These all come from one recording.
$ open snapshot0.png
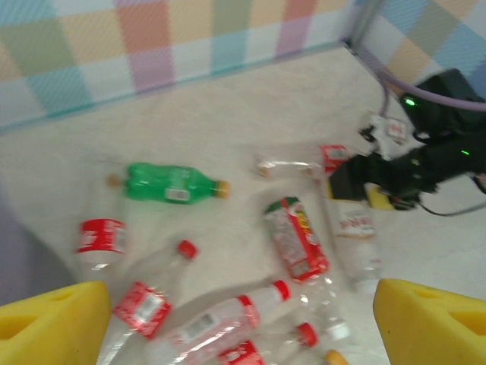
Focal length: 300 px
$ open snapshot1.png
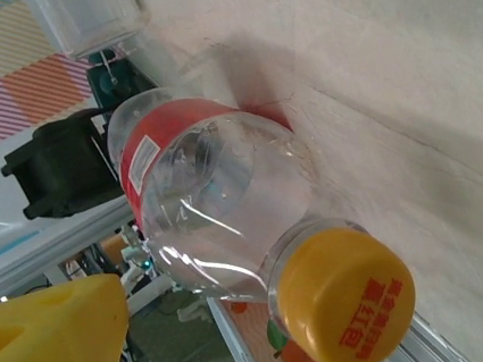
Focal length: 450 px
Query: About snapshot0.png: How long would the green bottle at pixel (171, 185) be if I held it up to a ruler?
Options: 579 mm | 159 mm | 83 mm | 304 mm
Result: 159 mm
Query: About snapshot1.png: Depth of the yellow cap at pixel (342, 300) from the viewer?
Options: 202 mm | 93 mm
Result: 93 mm
